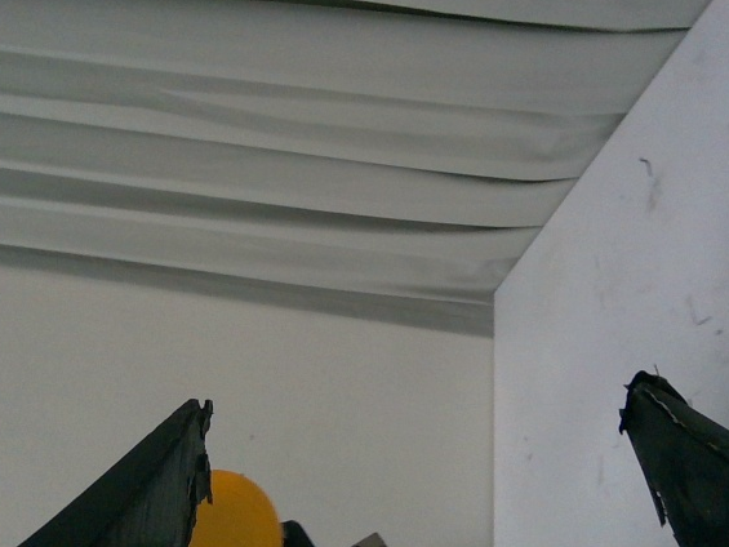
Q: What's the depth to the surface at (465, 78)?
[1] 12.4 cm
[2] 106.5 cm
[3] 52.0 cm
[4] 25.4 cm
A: [3]
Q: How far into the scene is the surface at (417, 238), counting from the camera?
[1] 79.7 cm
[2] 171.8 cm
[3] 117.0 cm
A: [1]
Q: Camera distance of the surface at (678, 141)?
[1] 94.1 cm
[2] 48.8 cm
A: [2]
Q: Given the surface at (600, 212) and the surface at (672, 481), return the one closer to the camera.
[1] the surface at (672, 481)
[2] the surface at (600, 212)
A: [1]
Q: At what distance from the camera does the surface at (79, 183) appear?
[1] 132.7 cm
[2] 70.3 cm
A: [2]
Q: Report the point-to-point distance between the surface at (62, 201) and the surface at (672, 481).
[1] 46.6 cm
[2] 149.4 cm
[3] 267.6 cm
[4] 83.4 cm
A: [4]
